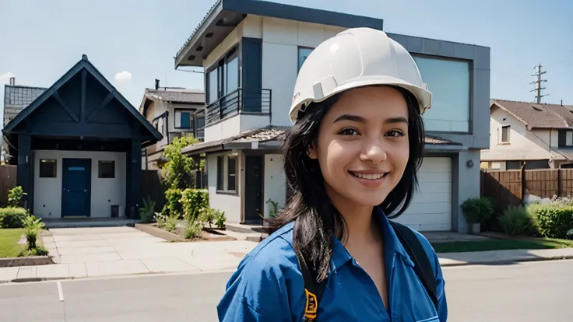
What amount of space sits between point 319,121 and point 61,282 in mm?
9307

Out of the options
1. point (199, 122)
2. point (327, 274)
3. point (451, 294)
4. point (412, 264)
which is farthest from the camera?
point (199, 122)

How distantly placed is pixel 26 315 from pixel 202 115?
69.8 ft

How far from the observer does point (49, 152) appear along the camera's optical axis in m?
22.2

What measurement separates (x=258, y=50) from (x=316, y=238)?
1609cm

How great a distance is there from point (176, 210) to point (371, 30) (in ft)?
62.1

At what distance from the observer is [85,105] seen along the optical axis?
20547 mm

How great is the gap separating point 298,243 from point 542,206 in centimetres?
1783

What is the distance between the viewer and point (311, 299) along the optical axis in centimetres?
150

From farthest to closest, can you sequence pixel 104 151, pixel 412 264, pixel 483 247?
pixel 104 151 > pixel 483 247 > pixel 412 264

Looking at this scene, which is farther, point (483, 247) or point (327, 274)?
point (483, 247)

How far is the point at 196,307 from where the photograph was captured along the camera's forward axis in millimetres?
7703

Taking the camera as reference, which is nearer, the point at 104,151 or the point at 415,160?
the point at 415,160

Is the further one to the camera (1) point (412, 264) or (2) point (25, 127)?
(2) point (25, 127)

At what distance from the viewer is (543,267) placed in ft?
39.2

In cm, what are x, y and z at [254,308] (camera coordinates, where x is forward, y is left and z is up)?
(147, 9, -41)

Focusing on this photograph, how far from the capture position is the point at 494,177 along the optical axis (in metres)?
19.7

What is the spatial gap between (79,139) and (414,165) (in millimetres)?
22376

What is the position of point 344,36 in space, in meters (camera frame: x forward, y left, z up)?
(1.88, -0.21, 0.45)

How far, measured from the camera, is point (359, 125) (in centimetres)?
176

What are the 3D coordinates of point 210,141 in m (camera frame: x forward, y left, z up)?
(20.23, 2.94, 0.77)

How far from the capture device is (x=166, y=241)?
49.8 feet

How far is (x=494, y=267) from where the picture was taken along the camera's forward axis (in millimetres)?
12047
